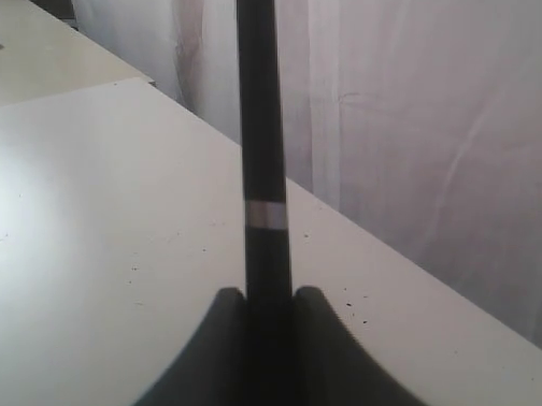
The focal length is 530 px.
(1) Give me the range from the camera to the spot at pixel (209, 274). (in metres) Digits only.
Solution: 0.451
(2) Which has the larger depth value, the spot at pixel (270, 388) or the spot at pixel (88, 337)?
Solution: spot at pixel (88, 337)
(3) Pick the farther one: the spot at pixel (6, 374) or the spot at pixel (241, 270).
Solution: spot at pixel (241, 270)
